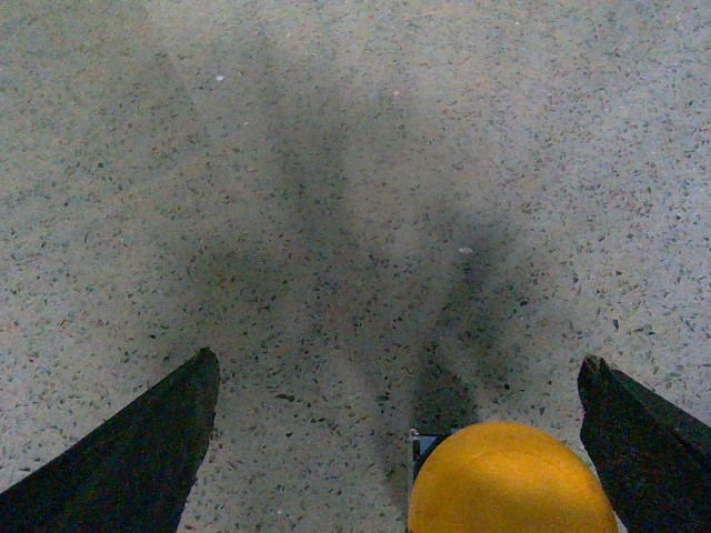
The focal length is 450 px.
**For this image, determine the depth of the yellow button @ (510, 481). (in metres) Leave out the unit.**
0.072

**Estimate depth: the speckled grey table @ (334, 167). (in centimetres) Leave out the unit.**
19.9

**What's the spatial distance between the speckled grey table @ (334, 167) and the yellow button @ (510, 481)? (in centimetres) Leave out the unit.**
15.4

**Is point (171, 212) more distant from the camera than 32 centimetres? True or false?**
False.

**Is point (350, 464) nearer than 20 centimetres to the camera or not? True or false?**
True.

